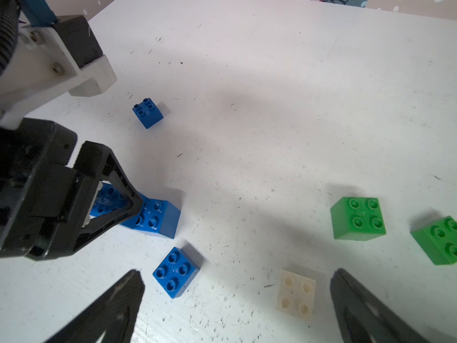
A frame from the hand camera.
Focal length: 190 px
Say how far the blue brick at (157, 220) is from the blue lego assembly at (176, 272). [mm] about 51 mm
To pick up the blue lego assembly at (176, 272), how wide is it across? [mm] about 34 mm
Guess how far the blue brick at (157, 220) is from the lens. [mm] about 196 mm
